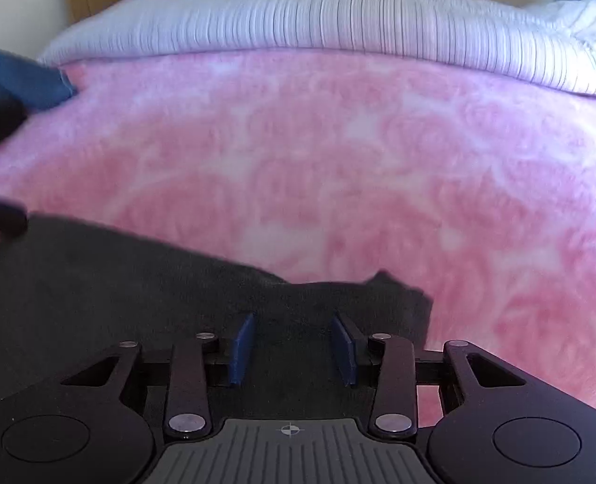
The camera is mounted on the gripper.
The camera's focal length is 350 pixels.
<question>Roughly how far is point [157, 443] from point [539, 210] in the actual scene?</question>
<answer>Looks like 12.8 inches.</answer>
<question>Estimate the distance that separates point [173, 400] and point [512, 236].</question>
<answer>Estimated: 10.4 inches.</answer>
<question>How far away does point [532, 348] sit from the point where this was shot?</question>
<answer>About 6.6 inches.</answer>
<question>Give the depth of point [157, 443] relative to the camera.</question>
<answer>Looks like 2.0 inches.</answer>
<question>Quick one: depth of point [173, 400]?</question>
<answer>It's roughly 2.5 inches from the lens.</answer>
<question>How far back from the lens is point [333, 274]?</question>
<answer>Around 8.8 inches.</answer>
